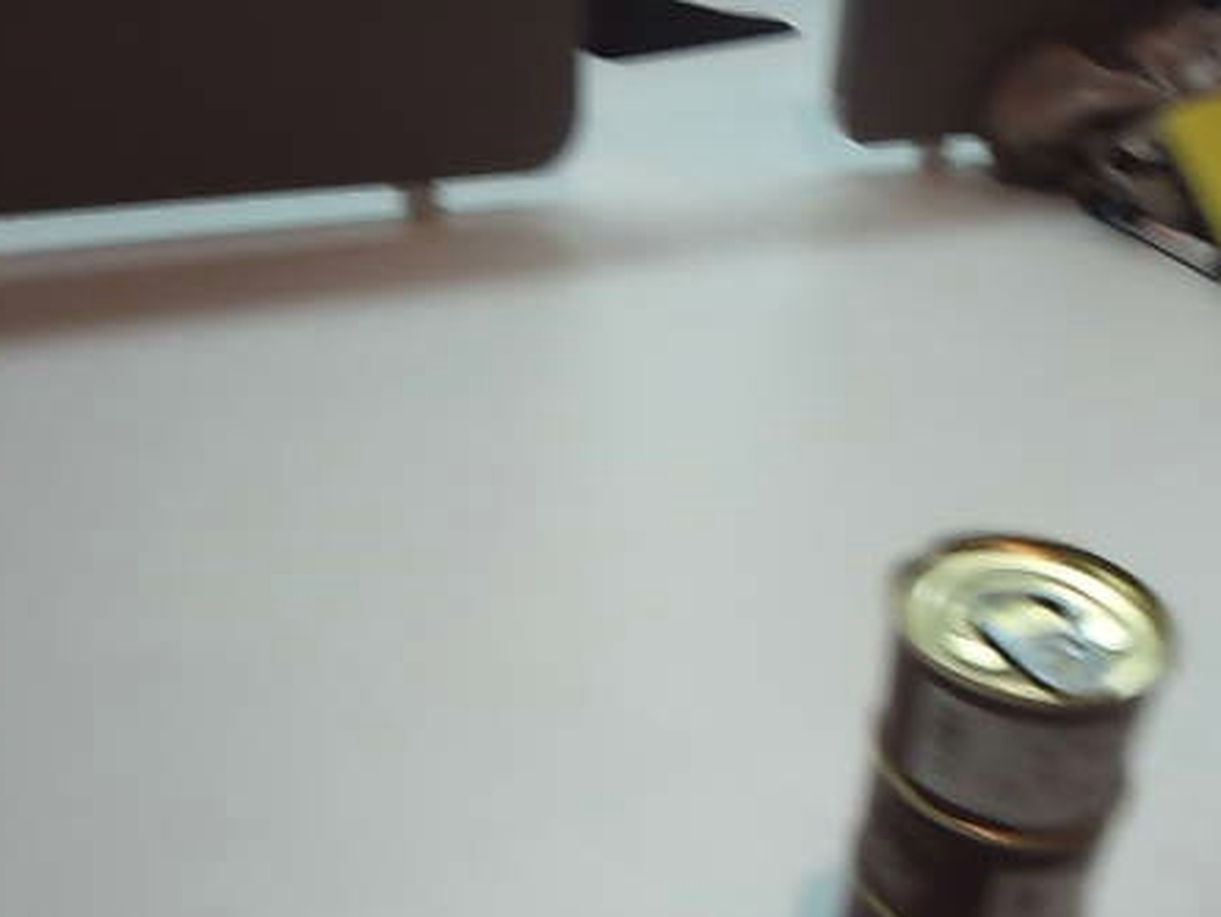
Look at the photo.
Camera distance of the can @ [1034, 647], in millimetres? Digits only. 239
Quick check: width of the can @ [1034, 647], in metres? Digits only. 0.047
